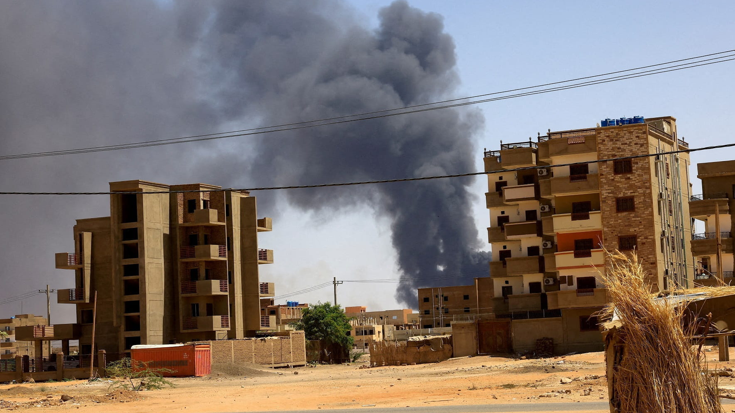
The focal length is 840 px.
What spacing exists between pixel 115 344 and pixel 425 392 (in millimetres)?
49316

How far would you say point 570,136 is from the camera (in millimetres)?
72747

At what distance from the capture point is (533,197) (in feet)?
252

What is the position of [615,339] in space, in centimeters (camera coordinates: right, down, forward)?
(422, 226, 1423)

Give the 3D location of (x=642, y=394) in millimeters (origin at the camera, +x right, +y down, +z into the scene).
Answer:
(4478, 3058, 13634)

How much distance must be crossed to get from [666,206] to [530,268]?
1292 cm

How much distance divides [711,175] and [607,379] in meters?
57.9

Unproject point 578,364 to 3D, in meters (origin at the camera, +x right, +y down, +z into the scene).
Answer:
(13.46, 10.08, 53.49)

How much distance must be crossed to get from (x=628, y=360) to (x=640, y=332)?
2.00 ft

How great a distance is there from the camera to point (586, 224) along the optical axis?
70959mm

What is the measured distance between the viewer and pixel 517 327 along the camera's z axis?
73.5 m

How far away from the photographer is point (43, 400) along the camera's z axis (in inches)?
1690

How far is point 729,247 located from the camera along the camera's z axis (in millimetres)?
66467

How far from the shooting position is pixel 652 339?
44.6 ft

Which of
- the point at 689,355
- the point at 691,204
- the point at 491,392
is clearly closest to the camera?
the point at 689,355

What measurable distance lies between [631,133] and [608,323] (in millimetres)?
57736

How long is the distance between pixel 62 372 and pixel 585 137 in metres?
50.7

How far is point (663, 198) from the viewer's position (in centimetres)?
7135

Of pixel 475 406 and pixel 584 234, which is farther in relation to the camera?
pixel 584 234

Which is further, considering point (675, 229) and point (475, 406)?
point (675, 229)

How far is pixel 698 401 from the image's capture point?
13434 mm

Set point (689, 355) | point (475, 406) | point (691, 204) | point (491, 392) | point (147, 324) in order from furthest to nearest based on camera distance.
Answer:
point (147, 324) > point (691, 204) > point (491, 392) > point (475, 406) > point (689, 355)

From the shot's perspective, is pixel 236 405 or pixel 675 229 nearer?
pixel 236 405
